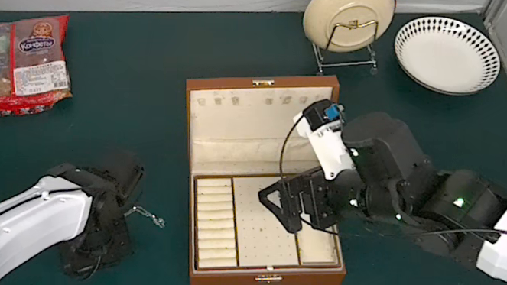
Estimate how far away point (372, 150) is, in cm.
57.5
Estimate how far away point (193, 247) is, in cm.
84.2
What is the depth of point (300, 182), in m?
0.67
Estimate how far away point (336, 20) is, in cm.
104.2
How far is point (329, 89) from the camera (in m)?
0.86
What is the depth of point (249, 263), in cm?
82.9
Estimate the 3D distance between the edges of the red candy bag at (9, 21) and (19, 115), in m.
0.21
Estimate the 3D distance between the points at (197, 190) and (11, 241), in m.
0.43
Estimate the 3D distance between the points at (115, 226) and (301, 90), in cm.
34.9
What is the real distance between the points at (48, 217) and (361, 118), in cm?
35.0
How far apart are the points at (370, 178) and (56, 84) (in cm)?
66.4
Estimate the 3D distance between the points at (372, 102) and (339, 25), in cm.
19.8
